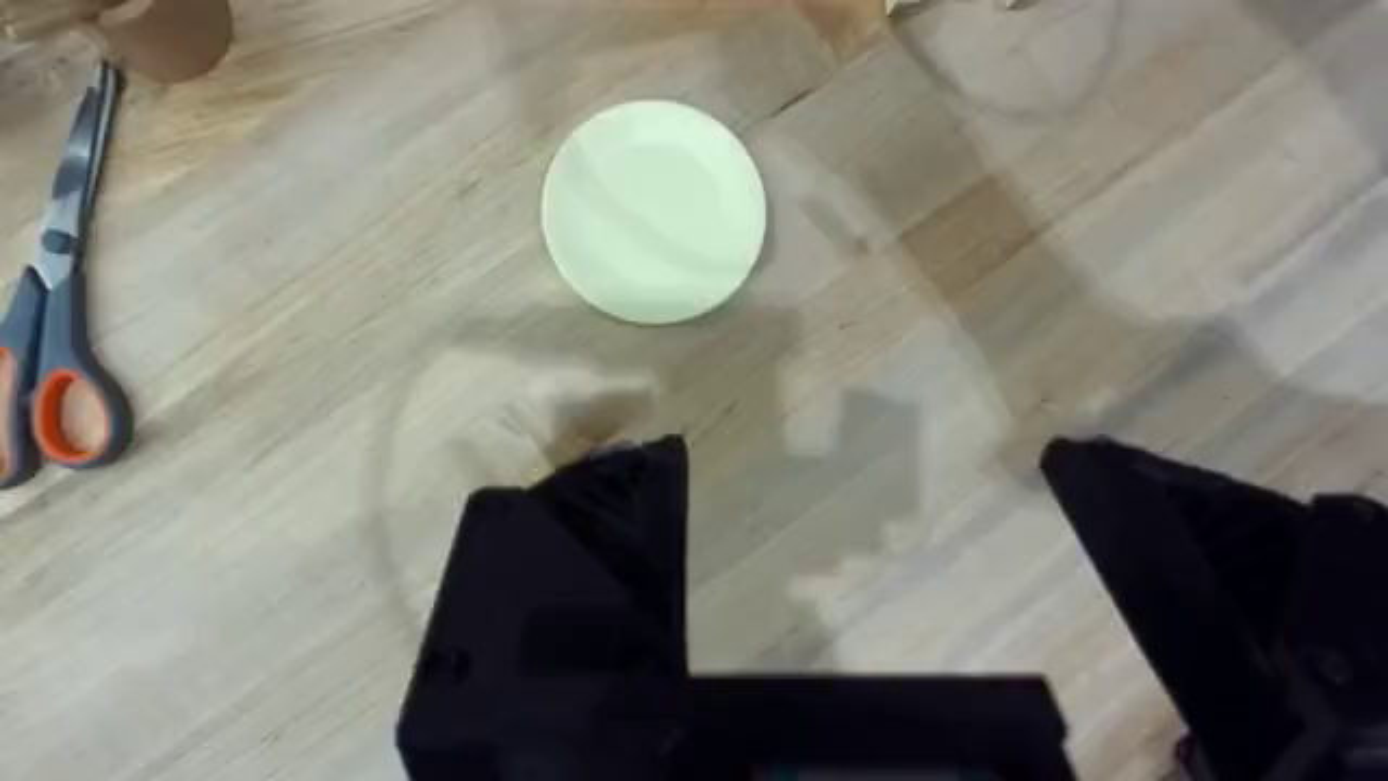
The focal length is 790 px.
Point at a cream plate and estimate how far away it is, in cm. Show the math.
Position in the image: (651, 211)
Opposite edges: (541, 212), (768, 212)
Size in the image = 768 - 541 = 227 px
Actual size ~ 11.7 cm
Depth = focal length * actual size / size in the image = 790 * 11.7 / 227 = 40.7 cm
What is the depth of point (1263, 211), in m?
0.445
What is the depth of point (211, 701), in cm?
38.9
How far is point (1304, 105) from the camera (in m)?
0.448
